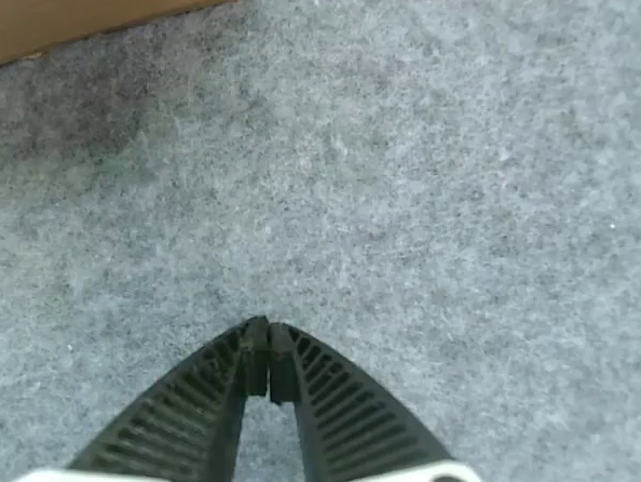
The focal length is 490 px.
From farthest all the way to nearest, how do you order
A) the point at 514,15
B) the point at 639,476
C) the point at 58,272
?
the point at 58,272 > the point at 514,15 > the point at 639,476

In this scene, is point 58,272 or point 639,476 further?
point 58,272

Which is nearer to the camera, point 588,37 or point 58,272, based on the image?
point 588,37

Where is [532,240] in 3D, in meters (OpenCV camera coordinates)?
(0.058, 0.000, 0.132)

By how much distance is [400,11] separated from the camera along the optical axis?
0.147 m

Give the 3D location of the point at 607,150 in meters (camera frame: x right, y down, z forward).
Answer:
(0.078, -0.024, 0.131)

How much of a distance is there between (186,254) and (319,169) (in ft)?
0.162

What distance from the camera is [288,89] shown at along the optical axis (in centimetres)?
15.2

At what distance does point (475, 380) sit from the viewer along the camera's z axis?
0.430 ft

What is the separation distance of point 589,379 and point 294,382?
0.077 m

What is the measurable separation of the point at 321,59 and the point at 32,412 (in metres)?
0.144

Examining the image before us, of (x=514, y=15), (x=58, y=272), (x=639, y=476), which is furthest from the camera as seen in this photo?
(x=58, y=272)

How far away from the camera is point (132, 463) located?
81 millimetres

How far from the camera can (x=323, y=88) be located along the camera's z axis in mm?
150

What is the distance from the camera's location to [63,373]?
0.517 feet

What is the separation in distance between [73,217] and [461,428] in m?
0.137

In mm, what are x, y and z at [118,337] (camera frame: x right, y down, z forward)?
(-63, 30, 155)

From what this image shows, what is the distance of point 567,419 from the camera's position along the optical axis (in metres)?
0.125

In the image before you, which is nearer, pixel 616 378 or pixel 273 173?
pixel 616 378

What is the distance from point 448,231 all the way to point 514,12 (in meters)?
0.066

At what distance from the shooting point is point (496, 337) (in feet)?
0.430

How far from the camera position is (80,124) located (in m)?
0.168
